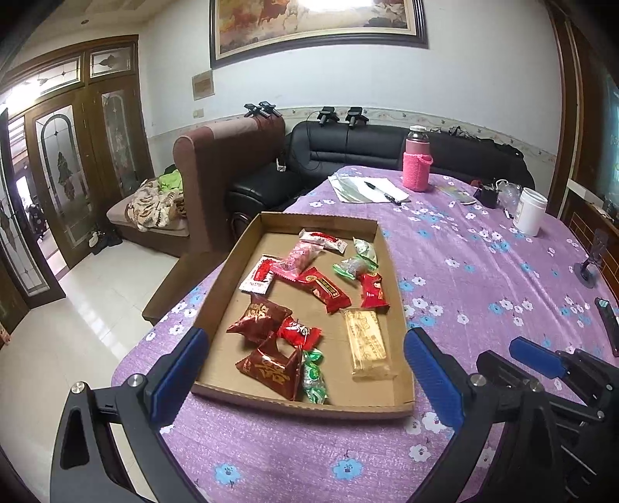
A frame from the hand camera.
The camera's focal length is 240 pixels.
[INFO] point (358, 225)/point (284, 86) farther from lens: point (284, 86)
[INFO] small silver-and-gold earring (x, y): small silver-and-gold earring not found
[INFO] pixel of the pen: (390, 198)
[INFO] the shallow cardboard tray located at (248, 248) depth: 351 millimetres
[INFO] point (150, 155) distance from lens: 2523 millimetres
